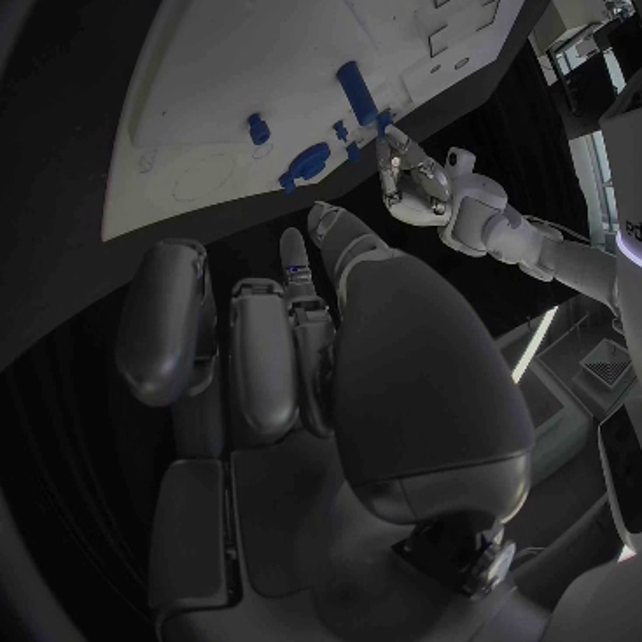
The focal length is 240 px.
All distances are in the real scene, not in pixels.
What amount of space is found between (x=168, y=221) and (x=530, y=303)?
1614 mm

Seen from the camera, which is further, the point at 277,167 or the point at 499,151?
the point at 499,151

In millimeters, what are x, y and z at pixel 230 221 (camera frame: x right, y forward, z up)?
(-149, 350, 124)

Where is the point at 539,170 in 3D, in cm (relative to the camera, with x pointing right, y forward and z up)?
(124.4, 84.2, 66.2)

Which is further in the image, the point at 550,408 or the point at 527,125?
the point at 550,408

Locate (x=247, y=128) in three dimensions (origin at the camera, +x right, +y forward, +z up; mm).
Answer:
(-55, 138, 106)

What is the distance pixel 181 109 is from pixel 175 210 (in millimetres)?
141

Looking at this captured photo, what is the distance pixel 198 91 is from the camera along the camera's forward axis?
0.276ft

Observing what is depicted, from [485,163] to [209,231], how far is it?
138.0cm

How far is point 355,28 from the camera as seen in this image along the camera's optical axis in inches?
3.62

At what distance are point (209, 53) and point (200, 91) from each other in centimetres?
2.0

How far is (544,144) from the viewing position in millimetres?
778

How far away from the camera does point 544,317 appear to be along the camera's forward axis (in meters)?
1.235

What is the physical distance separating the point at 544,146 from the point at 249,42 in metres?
1.639

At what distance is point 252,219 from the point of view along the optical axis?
1.376 ft

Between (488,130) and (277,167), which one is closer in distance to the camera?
(277,167)

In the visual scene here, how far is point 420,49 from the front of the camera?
0.148m

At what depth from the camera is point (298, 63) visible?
0.103m

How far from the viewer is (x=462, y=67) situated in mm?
195

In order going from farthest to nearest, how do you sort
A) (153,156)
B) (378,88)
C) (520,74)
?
(520,74), (378,88), (153,156)

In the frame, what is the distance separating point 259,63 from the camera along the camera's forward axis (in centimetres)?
8.9

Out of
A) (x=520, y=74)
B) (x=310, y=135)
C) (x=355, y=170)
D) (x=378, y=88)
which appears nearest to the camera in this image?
(x=378, y=88)

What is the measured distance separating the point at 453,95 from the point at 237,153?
0.425 meters
